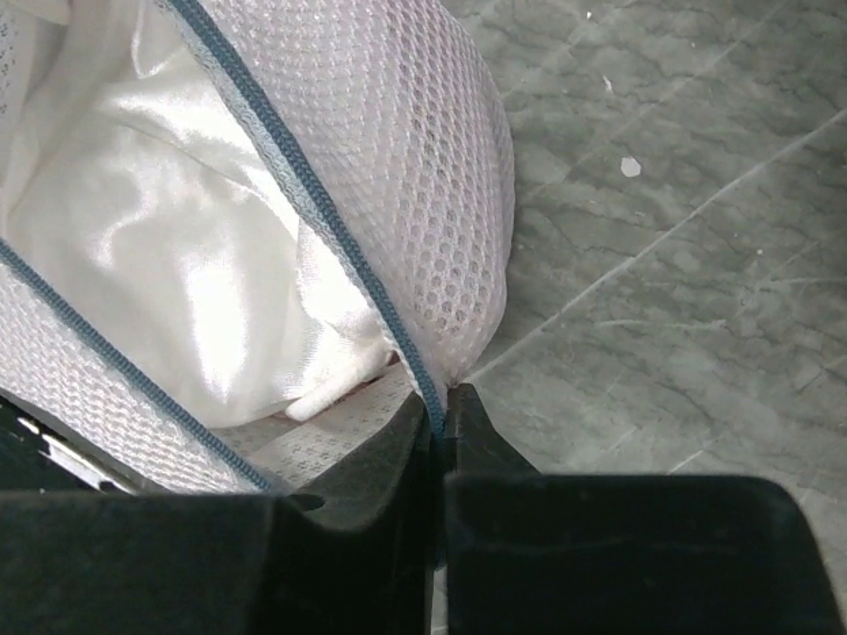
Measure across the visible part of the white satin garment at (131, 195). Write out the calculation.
Physical span: about 12.0 cm
Endpoints: (35, 58), (281, 409)
Span in the image = sqrt((281 - 35)^2 + (409 - 58)^2) = 429 px
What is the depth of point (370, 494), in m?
0.078
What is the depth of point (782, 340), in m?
0.214
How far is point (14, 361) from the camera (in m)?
0.136
